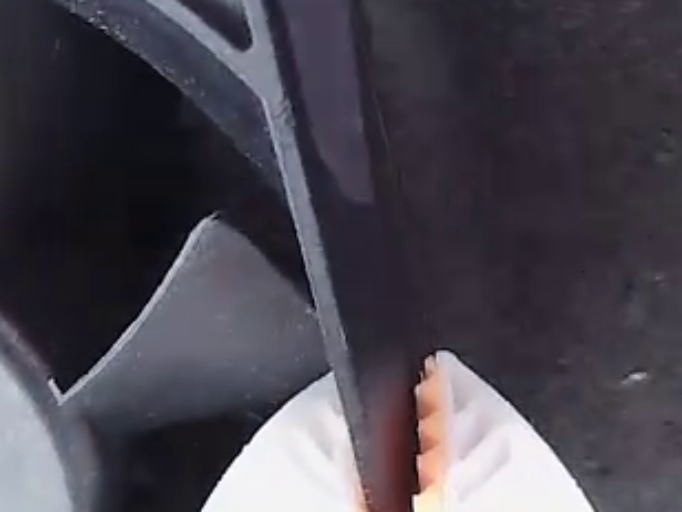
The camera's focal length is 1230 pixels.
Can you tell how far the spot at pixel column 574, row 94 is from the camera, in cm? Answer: 11.6
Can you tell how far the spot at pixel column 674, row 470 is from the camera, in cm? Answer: 13.3
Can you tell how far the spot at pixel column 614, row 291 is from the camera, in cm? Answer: 12.4
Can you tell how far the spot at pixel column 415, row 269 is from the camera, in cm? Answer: 12.6
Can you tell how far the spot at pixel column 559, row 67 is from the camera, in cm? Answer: 11.5
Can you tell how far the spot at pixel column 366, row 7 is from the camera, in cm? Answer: 11.4
